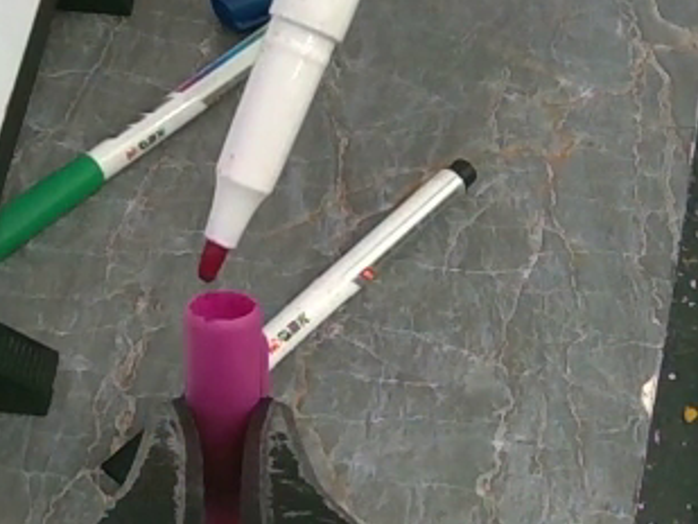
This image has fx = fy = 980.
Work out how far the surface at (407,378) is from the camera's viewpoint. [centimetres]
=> It's 26.9 cm away.
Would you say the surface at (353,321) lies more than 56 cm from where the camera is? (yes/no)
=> No.
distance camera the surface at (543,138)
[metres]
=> Close to 0.322 m.
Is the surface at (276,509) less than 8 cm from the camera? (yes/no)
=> No.
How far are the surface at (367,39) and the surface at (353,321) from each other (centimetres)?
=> Approximately 11.1 cm.
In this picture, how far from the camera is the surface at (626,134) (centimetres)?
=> The surface at (626,134) sits about 32.7 cm away.
